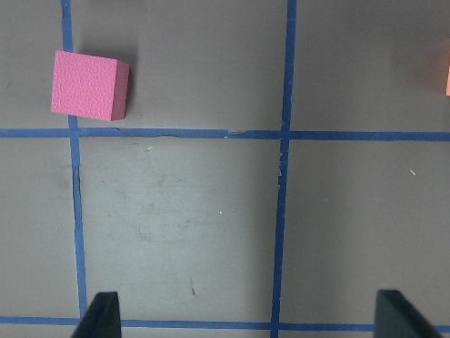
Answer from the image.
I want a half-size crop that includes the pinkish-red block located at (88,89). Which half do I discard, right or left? right
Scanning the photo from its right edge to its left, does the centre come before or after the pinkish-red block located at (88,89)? before
